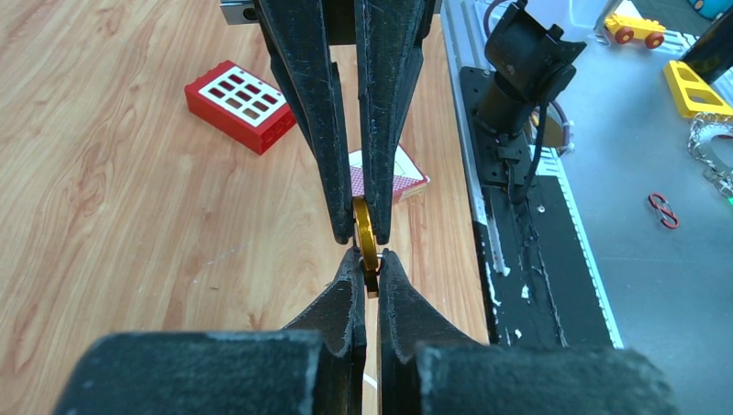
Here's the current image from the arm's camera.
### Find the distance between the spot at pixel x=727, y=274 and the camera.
17.4 inches

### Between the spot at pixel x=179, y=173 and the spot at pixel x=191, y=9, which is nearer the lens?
the spot at pixel x=179, y=173

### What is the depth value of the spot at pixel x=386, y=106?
4.0 inches

